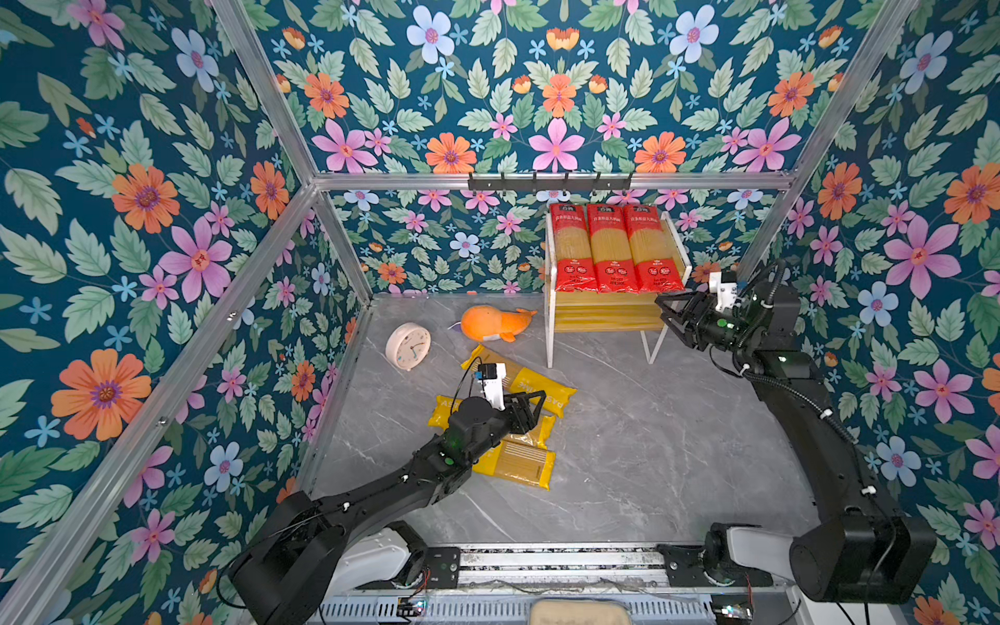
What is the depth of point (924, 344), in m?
0.664
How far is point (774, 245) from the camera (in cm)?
105.9
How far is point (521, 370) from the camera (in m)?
1.029
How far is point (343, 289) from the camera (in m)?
1.159
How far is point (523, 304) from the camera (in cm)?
121.8
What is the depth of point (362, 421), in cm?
97.2
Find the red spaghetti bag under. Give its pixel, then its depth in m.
(610, 236), 0.850 m
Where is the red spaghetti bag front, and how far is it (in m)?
(575, 272), 0.772 m
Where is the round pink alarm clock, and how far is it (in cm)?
(409, 345), 101.7 cm
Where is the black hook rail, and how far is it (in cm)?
(502, 186), 93.3 cm
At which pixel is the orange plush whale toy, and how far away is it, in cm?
(479, 322), 107.5 cm
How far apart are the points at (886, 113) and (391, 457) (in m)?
1.248
